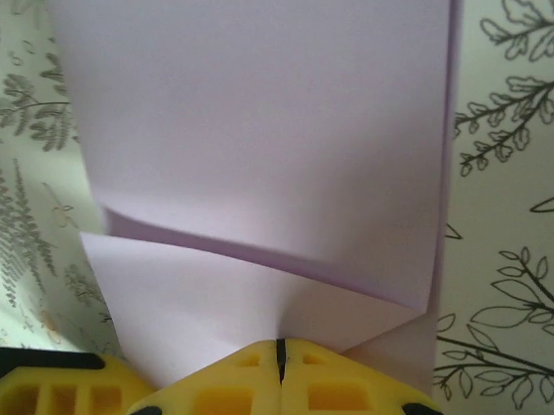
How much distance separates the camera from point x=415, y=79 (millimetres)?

63mm or so.

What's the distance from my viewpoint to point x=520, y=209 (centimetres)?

I'd estimate 6.0cm.

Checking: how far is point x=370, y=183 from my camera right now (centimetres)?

It's about 7.3cm away.

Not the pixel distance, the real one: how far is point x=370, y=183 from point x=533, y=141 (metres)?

They're about 0.027m apart.

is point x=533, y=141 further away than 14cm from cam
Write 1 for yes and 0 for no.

0

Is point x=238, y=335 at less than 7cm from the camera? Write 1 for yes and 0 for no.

0

